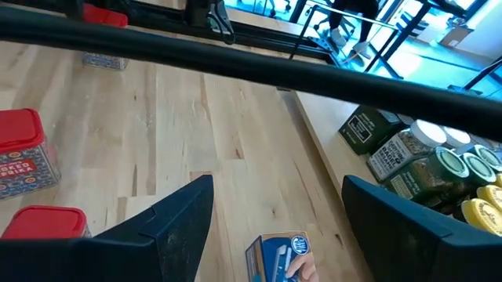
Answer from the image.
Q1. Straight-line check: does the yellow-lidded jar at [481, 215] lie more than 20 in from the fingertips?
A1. Nope

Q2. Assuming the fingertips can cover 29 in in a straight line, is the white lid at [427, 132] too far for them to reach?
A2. Nope

